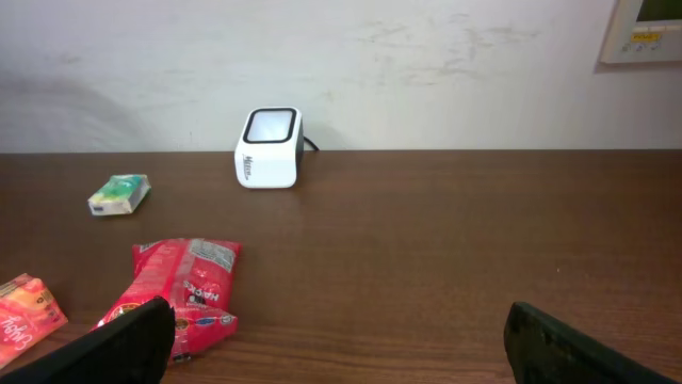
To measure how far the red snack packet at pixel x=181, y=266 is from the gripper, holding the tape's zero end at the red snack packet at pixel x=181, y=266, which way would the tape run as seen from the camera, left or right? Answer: right
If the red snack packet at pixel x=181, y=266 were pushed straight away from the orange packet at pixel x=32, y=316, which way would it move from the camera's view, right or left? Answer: right
